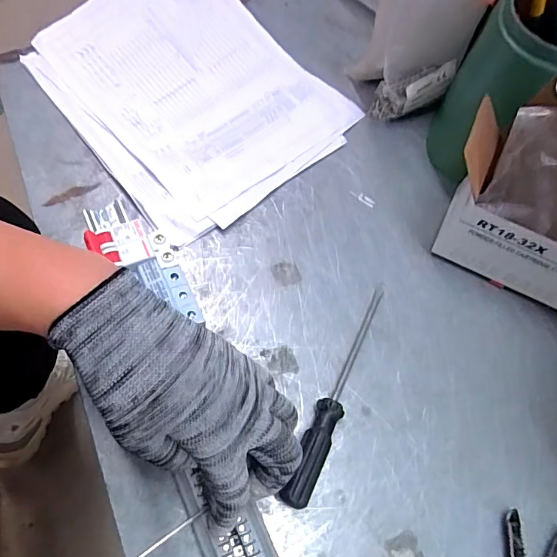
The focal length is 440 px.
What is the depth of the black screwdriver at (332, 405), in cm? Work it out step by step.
Edges: (381, 287), (289, 507)
Physical span across the view ~ 18.6 cm
Apparent span = sqrt((381 - 289)**2 + (507 - 287)**2) = 238 px
Depth = focal length * physical span / apparent span = 440 * 18.6 / 238 = 34.4 cm
